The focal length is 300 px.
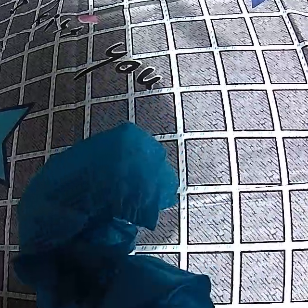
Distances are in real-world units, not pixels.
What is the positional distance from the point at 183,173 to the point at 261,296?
10.7 centimetres

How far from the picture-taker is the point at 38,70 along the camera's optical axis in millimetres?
290

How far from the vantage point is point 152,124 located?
244mm

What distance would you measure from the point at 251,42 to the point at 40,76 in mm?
209

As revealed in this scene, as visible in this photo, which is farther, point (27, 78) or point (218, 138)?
point (27, 78)

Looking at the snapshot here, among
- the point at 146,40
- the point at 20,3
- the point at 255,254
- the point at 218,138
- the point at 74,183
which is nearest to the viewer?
the point at 74,183

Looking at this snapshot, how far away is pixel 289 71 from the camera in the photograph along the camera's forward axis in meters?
0.237

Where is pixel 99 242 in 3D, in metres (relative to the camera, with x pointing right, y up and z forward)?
(-0.018, -0.029, 0.094)

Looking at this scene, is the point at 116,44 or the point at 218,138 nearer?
the point at 218,138

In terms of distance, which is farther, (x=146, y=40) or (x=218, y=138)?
(x=146, y=40)

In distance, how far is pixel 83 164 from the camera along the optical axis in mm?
87

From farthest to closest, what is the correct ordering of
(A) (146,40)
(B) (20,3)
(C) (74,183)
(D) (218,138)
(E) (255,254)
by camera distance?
(B) (20,3) > (A) (146,40) > (D) (218,138) > (E) (255,254) > (C) (74,183)

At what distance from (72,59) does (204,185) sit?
180 mm

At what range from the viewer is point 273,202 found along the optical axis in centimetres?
20.5

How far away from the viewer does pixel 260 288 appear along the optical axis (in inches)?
7.34

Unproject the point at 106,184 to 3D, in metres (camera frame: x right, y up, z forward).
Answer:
(-0.014, -0.009, 0.088)

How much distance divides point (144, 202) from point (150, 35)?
226mm

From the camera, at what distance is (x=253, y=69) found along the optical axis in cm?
24.4

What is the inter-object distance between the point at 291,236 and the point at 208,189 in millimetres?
71

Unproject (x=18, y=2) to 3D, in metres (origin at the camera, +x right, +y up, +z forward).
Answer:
(-0.172, 0.227, 0.350)

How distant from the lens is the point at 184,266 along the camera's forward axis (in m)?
0.202

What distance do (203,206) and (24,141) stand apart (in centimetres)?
17.6

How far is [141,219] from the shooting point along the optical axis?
0.310 ft
